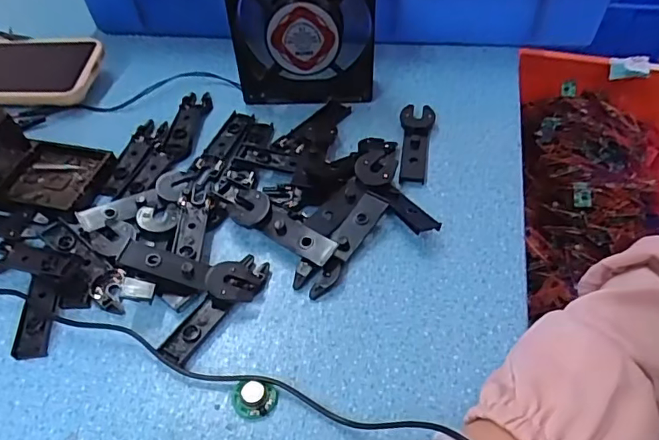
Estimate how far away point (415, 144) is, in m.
0.427
